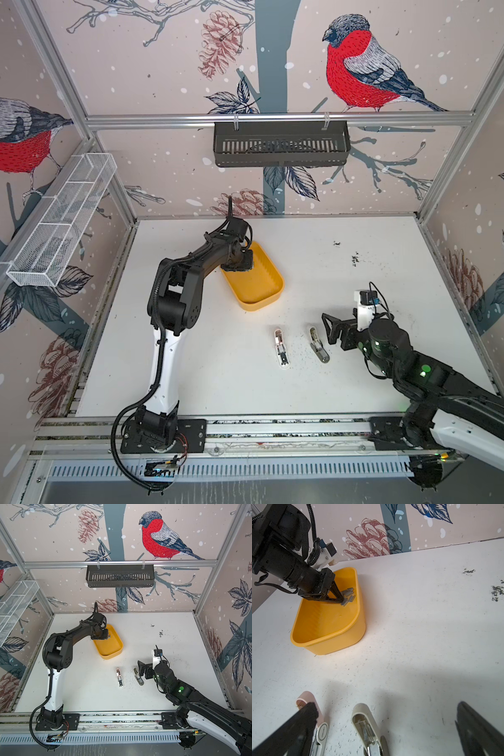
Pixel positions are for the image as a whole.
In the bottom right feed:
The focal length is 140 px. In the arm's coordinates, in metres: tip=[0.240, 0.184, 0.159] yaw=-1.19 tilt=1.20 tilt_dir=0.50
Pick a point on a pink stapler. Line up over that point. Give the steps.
Pink stapler: at (320, 728)
Where the gripper would land: (415, 734)
Gap right in the image ≈ -0.144 m
Gap up in the image ≈ 0.010 m
Image right, in the arm's axes = (cos(yaw), sin(yaw)) = (cos(-1.19), sin(-1.19)) = (0.372, -0.928)
Image up, in the arm's axes = (-sin(yaw), cos(yaw)) = (0.928, 0.372)
Move = gap right × image right + gap up × image up = -0.144 × (0.372, -0.928) + 0.010 × (0.928, 0.372) = (-0.044, 0.137) m
Goal = tip + move = (0.240, 0.184) + (-0.044, 0.137) = (0.196, 0.321) m
Length of the move = √((-0.044)² + 0.137²) = 0.144 m
Lined up before the move (within 0.02 m)? 0.144 ≥ 0.02, so no
